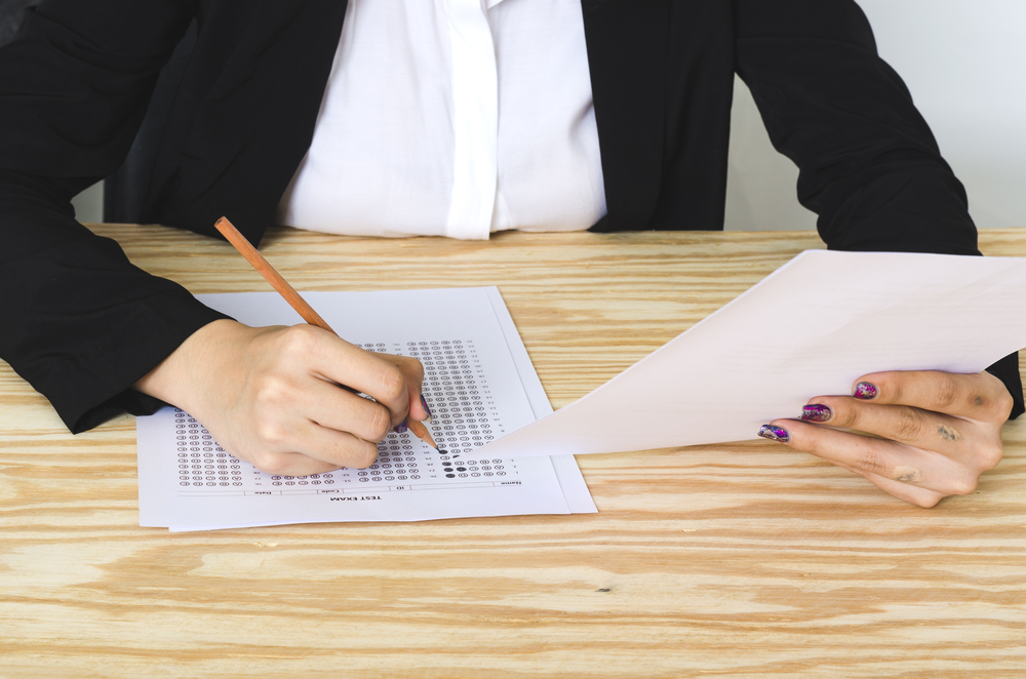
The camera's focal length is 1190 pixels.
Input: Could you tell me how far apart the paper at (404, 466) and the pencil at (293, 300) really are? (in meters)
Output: 0.102 meters
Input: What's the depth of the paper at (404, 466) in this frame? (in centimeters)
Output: 61.0 centimeters
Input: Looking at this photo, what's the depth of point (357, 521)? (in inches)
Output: 22.4 inches
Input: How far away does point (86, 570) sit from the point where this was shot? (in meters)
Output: 0.531 meters
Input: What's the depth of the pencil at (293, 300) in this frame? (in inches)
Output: 23.4 inches
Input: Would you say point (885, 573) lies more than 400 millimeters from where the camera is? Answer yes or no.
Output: Yes
